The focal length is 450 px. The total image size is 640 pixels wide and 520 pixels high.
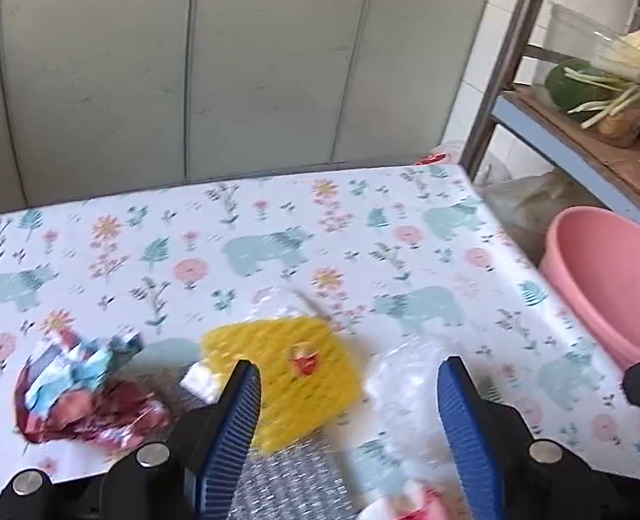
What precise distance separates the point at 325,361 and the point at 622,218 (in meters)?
0.41

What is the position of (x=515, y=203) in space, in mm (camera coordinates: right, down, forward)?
(304, -89, 647)

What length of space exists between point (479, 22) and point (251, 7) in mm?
640

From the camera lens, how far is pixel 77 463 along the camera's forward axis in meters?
0.18

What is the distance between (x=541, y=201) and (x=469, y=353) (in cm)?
49.5

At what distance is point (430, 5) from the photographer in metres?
0.96

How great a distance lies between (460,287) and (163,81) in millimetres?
782

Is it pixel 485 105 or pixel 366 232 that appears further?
pixel 485 105

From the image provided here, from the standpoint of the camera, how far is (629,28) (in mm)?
587

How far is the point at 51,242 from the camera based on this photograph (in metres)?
0.27

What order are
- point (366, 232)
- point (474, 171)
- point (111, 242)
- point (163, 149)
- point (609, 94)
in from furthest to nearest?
1. point (163, 149)
2. point (474, 171)
3. point (609, 94)
4. point (366, 232)
5. point (111, 242)

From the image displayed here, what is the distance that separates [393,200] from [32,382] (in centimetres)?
30.4

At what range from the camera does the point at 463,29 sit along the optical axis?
1.04 m

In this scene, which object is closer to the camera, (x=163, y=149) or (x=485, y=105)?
(x=485, y=105)

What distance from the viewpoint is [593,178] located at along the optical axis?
49.5cm

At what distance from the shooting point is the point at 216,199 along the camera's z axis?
0.33 meters

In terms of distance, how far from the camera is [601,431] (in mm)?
235

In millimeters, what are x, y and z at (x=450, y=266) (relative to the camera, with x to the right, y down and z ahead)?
(100, 5, 333)

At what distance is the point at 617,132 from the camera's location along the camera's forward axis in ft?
1.67

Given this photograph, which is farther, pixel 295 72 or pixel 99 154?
pixel 295 72

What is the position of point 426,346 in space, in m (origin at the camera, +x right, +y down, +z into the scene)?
(0.051, 0.042, 0.208)

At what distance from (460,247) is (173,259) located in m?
0.22

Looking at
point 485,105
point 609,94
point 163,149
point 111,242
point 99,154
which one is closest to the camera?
point 111,242
